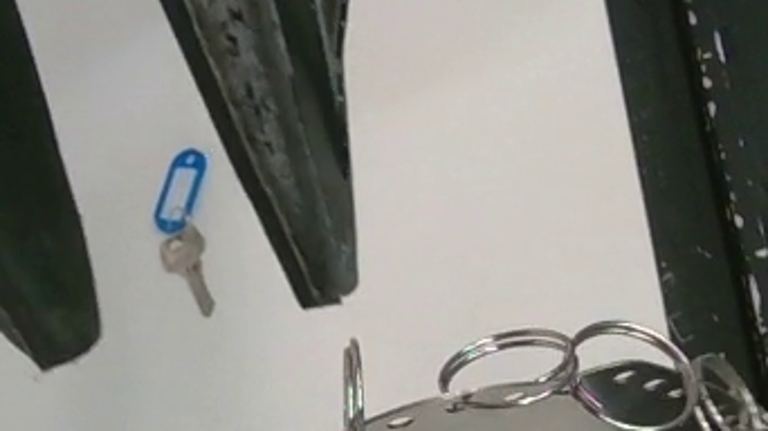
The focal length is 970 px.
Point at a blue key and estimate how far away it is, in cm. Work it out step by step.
Location: (178, 203)
Edge pixels: (168, 234), (192, 148)
Apparent span = √((192 - 168)² + (234 - 148)²) = 89 px
Actual span ≈ 5.0 cm
Distance from the camera = focal length × actual span / apparent span = 970 × 5.0 / 89 = 54.5 cm
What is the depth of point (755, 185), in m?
0.405
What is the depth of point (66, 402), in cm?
51.8
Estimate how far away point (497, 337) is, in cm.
43.2
